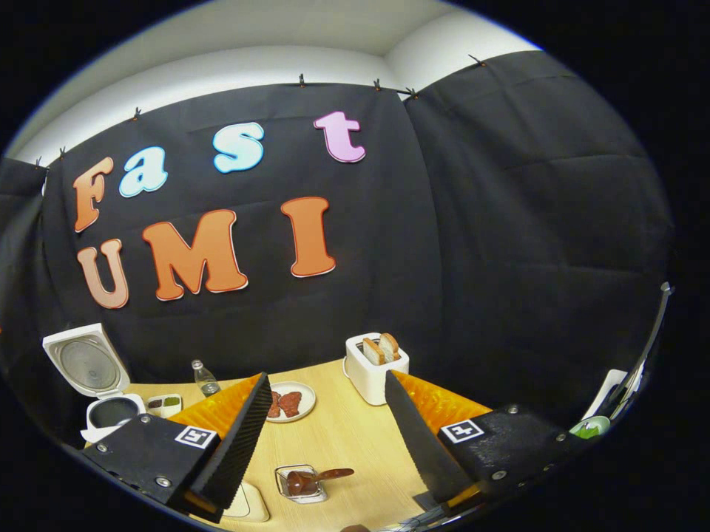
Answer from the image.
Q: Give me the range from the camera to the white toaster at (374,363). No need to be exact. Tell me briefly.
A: Roughly 53 centimeters from the viewpoint.
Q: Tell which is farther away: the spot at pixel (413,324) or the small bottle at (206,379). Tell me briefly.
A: I think the spot at pixel (413,324).
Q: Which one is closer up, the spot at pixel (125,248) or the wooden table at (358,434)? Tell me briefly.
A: That's the wooden table at (358,434).
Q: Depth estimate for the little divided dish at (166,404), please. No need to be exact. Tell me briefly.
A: Around 47 centimeters.
